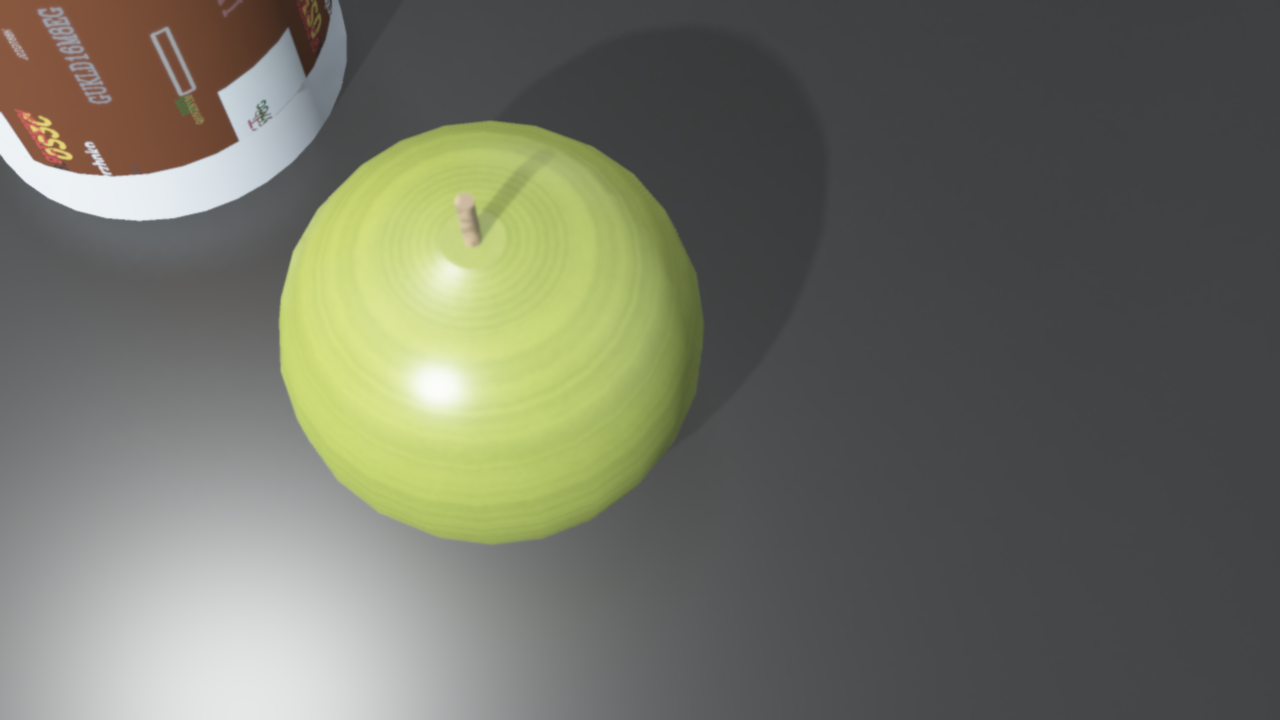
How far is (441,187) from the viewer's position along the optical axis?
8.66 inches

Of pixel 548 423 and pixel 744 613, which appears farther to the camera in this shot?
pixel 744 613

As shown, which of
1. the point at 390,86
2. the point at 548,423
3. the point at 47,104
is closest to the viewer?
the point at 548,423

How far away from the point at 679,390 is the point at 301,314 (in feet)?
0.177

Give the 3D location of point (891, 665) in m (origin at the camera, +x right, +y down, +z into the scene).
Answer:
(0.039, 0.047, 0.249)

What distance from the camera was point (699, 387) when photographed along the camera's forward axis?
26.9 cm

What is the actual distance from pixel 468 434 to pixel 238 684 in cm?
6.7

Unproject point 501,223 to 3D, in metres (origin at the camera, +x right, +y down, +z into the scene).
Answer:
(-0.019, -0.018, 0.216)

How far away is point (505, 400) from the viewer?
0.697ft

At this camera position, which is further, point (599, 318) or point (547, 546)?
point (547, 546)

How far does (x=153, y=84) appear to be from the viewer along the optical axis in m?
0.250

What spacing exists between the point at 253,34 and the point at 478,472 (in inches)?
3.44

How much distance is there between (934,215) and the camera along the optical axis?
282 millimetres

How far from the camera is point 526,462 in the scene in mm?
217

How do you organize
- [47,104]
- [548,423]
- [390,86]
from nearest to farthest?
[548,423] < [47,104] < [390,86]

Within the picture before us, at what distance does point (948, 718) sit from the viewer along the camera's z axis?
0.246 metres

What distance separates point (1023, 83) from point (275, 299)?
0.458 ft

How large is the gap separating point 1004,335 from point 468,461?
103 mm

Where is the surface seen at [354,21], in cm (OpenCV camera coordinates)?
(-5.3, -6.3, 30.1)

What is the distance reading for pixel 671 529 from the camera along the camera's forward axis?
10.20 inches

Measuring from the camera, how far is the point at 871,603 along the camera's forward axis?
0.254 metres
